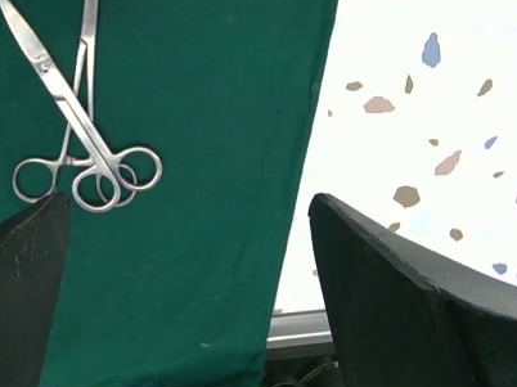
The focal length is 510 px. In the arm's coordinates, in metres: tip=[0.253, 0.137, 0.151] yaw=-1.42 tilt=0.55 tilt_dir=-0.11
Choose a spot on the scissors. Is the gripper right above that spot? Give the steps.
Scissors: pixel (104, 163)
Where the gripper would land: (153, 91)
Error right in the picture ~ -0.029 m
Error up in the picture ~ -0.041 m
Picture right, in the arm's axes = (cos(yaw), sin(yaw)) = (cos(-1.42), sin(-1.42)) = (0.150, -0.989)
Picture up, in the arm's axes = (-sin(yaw), cos(yaw)) = (0.989, 0.150)
Move = error right * picture right + error up * picture up = -0.029 * (0.150, -0.989) + (-0.041) * (0.989, 0.150) = (-0.045, 0.023) m
Target = tip + move = (0.253, 0.137) + (-0.045, 0.023) = (0.208, 0.160) m
Length of the move = sqrt((-0.045)**2 + 0.023**2) = 0.051 m
Lined up (within 0.02 m)? 0.051 >= 0.02, so no
